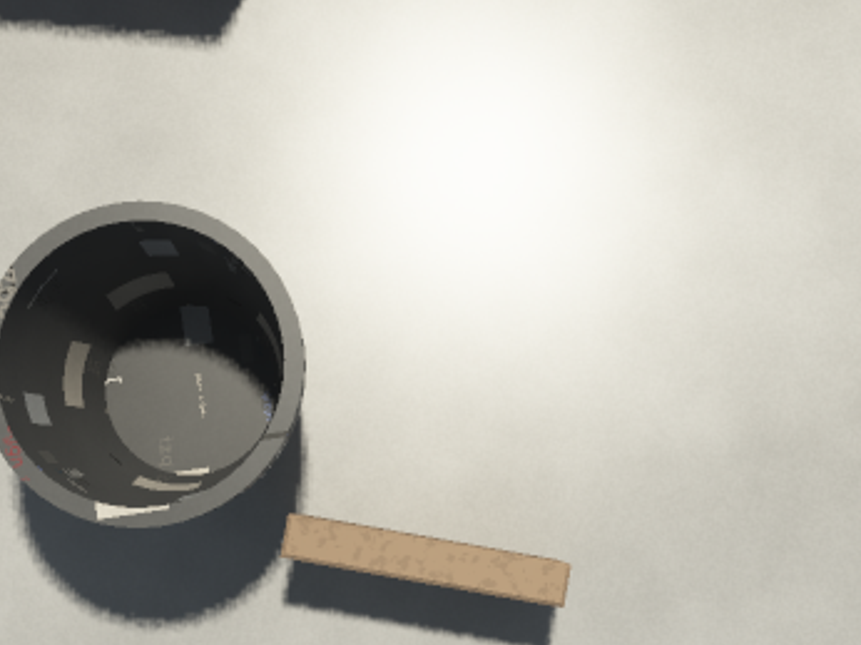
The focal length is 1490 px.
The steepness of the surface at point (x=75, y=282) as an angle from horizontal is 84 deg.
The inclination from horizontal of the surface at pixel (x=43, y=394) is 83 deg.
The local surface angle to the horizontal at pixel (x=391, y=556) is 0 deg.
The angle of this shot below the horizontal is 83 deg.
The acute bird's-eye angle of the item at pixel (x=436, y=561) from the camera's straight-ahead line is 81 deg.
